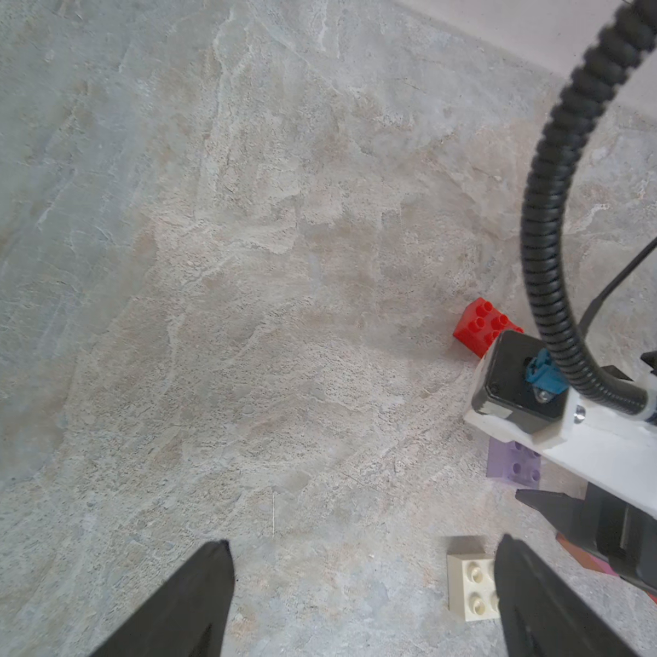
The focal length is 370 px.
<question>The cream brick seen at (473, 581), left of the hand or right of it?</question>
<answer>My answer: right.</answer>
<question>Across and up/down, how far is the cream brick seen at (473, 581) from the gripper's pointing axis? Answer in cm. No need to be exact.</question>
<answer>It's 7 cm right and 13 cm down.</answer>
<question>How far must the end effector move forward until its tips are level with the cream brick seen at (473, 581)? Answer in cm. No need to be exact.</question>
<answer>8 cm in the pointing direction.</answer>
